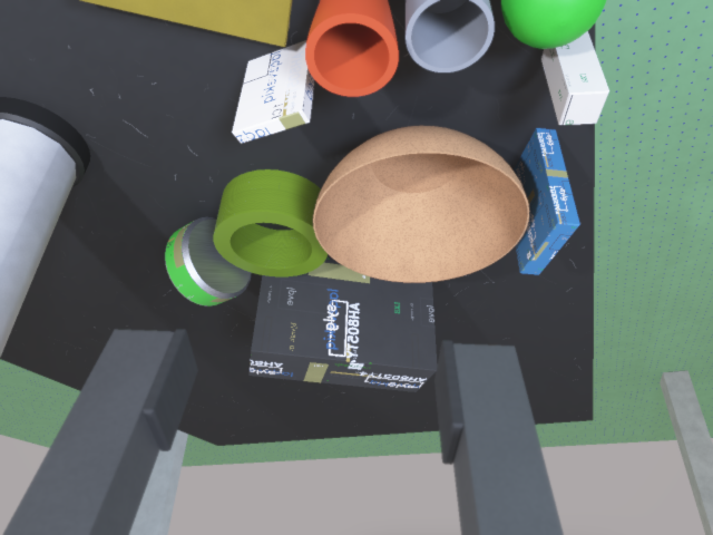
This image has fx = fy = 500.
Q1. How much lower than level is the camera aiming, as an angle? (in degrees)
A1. 32

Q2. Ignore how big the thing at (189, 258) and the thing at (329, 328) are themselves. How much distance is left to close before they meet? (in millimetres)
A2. 11

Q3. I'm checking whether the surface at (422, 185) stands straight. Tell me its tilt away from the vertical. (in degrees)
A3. 90

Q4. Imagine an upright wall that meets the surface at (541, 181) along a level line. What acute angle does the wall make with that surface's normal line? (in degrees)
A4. 90

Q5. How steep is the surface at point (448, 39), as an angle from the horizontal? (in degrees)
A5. 88

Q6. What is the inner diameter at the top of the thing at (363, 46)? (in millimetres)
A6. 41

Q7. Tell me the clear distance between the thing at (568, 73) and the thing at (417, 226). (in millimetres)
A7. 43

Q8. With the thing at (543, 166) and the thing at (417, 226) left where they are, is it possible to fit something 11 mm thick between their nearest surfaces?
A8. no

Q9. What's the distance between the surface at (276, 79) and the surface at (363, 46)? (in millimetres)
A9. 63

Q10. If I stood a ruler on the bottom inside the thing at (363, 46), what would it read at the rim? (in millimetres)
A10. 64

